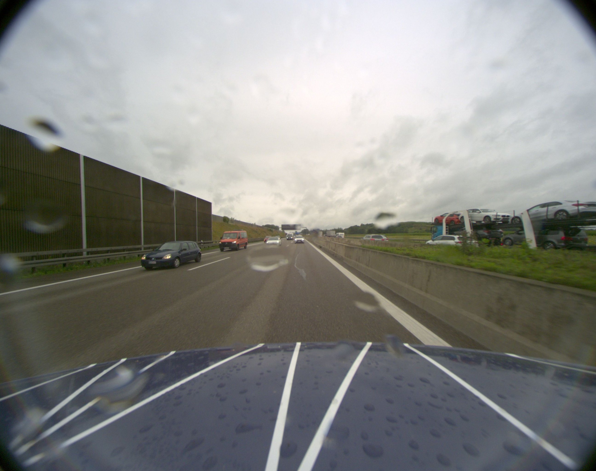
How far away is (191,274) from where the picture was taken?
9751 mm

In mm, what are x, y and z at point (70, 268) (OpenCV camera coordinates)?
(-12701, 1727, 11644)

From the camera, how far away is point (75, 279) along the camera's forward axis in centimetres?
969

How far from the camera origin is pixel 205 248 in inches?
1096

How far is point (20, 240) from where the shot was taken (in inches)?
414

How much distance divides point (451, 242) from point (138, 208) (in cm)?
2620

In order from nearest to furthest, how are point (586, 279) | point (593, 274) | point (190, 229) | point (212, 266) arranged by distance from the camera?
point (586, 279), point (593, 274), point (212, 266), point (190, 229)

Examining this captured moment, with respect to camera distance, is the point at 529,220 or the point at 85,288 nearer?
the point at 85,288

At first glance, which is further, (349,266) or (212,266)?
(212,266)

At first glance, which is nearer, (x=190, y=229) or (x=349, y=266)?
(x=349, y=266)

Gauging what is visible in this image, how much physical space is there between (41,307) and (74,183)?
1170cm

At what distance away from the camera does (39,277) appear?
9962 mm

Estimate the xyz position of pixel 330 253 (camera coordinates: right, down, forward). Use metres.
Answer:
(2.47, 1.23, 16.43)

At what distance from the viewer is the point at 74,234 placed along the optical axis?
13.0 m

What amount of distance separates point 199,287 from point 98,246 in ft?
42.4

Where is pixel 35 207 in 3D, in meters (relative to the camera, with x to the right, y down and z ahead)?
(-14.03, -1.62, 11.16)

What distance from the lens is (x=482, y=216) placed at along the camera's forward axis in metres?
18.8

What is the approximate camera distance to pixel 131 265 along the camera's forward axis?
1388cm

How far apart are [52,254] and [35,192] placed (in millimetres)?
3516

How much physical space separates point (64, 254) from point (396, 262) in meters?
16.6

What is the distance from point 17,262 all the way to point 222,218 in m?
59.2

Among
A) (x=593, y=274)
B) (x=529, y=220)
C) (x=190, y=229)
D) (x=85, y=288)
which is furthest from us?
(x=190, y=229)

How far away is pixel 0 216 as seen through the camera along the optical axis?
9852 mm
